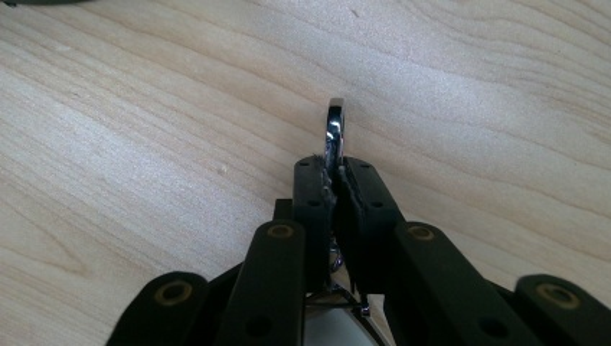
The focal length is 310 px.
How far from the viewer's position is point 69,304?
11.1 cm

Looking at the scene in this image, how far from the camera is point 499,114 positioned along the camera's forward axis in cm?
10.8

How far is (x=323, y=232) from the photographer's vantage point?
0.260 feet

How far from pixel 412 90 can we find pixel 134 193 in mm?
102

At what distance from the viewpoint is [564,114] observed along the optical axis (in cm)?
10.9

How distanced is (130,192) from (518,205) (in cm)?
13.7

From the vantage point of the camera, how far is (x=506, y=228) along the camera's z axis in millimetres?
113

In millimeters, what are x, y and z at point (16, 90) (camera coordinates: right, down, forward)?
(-94, -28, 102)

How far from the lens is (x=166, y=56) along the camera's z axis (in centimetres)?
10.2

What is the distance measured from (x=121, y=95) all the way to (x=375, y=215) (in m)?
0.09

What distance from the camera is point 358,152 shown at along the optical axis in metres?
0.11

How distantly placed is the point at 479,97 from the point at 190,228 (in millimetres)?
110

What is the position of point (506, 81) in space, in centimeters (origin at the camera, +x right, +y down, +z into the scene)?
(7.0, -3.2, 10.7)

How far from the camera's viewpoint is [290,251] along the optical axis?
0.07 m

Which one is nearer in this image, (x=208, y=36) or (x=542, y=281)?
(x=542, y=281)

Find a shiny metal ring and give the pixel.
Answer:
[335,126]

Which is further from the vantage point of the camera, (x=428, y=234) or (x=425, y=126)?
(x=425, y=126)
